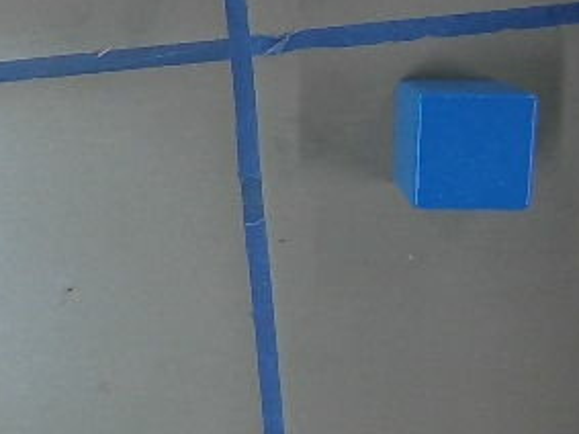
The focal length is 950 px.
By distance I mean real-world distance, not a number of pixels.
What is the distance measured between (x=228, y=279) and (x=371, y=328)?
73mm

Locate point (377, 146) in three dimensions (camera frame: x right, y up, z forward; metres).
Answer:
(0.041, 0.033, 0.453)

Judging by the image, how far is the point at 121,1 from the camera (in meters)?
0.429

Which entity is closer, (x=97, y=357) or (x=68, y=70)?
(x=68, y=70)

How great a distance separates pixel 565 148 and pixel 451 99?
87 mm

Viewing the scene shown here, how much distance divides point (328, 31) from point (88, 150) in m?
0.126

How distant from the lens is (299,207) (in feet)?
1.503

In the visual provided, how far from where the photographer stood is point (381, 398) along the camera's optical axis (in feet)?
1.589

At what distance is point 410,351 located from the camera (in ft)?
1.572

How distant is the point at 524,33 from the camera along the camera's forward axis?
44.4 centimetres

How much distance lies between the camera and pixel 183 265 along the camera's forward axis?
462 millimetres

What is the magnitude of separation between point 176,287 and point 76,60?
0.120 metres

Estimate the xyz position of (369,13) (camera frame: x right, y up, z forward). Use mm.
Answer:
(37, 94, 437)

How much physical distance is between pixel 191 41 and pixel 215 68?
17 millimetres

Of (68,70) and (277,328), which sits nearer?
(68,70)

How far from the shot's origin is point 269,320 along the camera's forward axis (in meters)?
0.471

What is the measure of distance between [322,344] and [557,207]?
0.423 ft

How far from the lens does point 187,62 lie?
43.8 centimetres

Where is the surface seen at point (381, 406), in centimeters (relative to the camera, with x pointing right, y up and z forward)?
(4.4, -9.2, 48.5)

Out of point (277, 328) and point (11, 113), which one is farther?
point (277, 328)

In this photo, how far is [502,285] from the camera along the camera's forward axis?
1.554ft
